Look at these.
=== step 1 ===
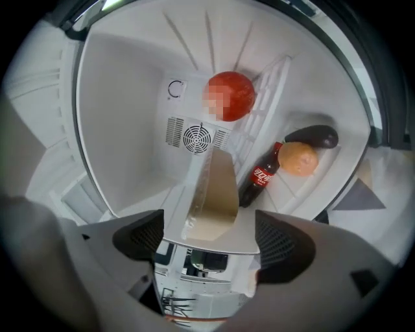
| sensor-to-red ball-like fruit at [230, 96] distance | 0.117 m. |
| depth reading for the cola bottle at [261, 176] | 0.258 m. |
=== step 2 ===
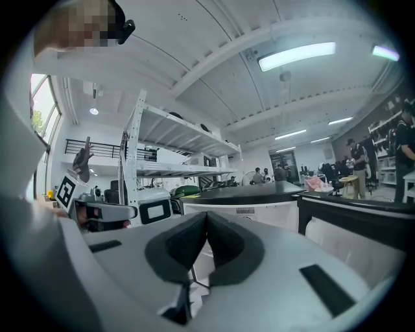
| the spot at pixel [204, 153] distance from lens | 1.264 m. |
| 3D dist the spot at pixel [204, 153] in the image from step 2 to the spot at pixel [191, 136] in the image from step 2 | 0.274 m. |
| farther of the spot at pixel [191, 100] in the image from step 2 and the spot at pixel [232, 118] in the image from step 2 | The spot at pixel [232, 118] in the image from step 2. |
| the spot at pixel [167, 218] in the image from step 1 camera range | 0.232 m. |
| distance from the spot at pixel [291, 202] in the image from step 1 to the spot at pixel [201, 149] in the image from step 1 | 0.276 m. |
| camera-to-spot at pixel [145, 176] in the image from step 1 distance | 0.299 m. |
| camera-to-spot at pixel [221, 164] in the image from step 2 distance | 2.347 m. |
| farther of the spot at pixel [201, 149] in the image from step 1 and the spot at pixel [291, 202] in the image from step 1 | The spot at pixel [201, 149] in the image from step 1. |
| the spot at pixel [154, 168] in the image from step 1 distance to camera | 0.340 m. |
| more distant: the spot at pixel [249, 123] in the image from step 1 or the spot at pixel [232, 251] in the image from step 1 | The spot at pixel [232, 251] in the image from step 1. |
